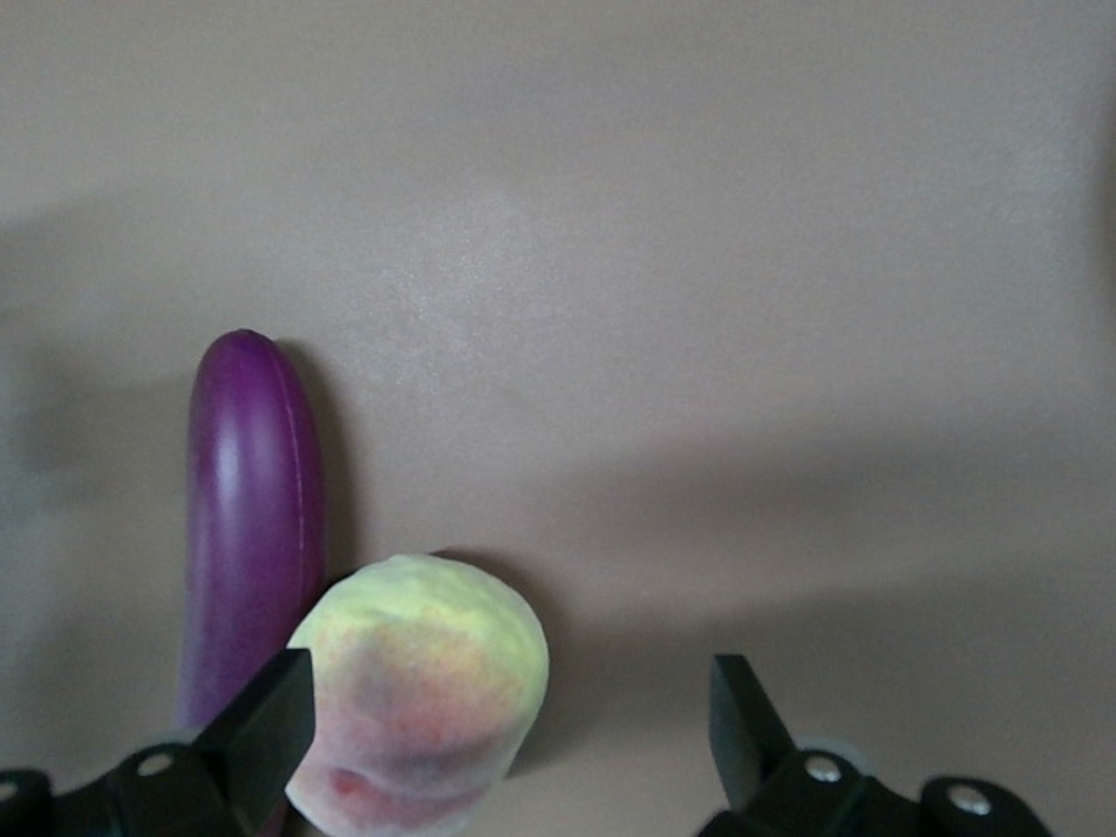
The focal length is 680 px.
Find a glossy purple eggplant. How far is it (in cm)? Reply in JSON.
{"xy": [257, 504], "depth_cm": 19.7}
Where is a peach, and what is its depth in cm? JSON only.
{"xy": [431, 663], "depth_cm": 16.4}
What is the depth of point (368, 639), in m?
0.167
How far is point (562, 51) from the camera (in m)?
0.220
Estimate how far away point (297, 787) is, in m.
0.171
